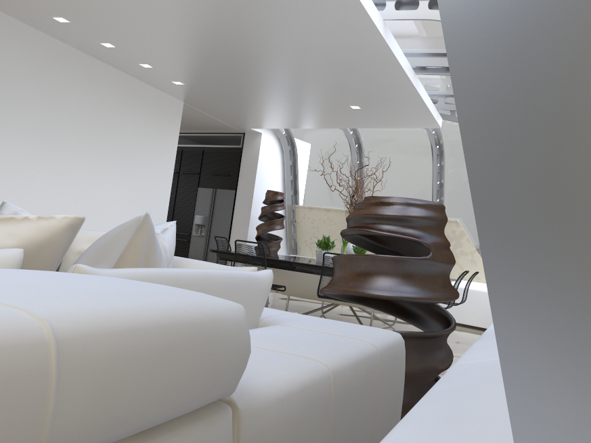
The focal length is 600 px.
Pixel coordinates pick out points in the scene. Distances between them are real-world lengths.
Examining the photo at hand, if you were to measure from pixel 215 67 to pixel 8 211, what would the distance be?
530 cm

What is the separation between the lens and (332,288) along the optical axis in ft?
9.08

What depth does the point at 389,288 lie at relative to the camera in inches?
103

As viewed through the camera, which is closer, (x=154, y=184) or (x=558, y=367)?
(x=558, y=367)

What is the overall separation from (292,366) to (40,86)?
21.1ft

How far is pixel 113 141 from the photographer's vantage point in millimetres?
7992

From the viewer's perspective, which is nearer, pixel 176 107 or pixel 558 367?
pixel 558 367

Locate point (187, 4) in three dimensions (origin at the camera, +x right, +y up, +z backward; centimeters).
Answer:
(-94, 190, -528)

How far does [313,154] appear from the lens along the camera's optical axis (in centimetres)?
1156

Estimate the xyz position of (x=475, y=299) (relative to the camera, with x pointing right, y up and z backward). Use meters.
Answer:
(2.84, -1.23, -9.40)

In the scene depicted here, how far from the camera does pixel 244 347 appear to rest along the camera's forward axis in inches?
38.2

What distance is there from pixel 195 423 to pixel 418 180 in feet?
32.0

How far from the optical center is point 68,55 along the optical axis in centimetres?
711

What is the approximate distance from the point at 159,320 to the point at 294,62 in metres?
6.05

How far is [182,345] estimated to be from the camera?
0.79 meters

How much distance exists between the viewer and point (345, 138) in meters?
10.9

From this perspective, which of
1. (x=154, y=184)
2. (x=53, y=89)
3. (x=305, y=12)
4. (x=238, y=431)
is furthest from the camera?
(x=154, y=184)

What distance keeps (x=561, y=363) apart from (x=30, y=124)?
7.15m

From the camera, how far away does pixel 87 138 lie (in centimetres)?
755

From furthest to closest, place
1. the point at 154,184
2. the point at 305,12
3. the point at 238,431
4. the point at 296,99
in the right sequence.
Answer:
the point at 154,184
the point at 296,99
the point at 305,12
the point at 238,431

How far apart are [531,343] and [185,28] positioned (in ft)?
19.7

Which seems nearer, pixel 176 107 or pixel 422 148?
pixel 176 107

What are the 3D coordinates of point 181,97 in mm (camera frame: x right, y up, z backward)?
(-1712, 1865, -9027)
